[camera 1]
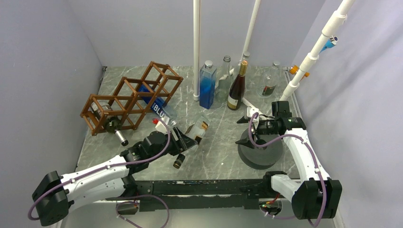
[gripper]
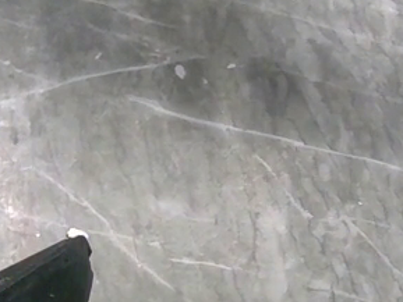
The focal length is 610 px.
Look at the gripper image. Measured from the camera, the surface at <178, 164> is 33 cm away.
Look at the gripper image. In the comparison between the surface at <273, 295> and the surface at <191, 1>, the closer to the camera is the surface at <273, 295>.
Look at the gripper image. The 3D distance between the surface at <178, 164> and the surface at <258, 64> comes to 7 cm.
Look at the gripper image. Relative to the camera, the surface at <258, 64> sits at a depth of 35 cm.
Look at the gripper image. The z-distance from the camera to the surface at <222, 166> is 33 cm.
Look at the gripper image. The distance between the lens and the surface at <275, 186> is 32 cm.
